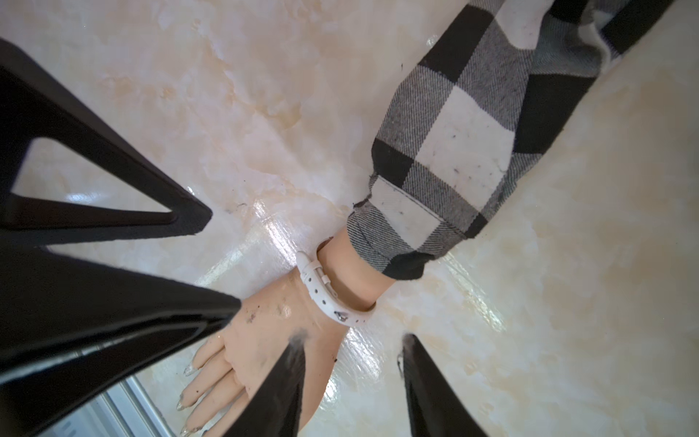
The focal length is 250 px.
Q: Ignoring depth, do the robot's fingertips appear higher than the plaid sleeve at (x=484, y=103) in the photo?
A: no
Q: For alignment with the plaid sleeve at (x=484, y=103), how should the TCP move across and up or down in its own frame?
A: right: 2.5 in and up: 3.2 in
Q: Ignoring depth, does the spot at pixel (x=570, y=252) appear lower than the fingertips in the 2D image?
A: no
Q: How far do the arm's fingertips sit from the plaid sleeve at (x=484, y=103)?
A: 4.7 in
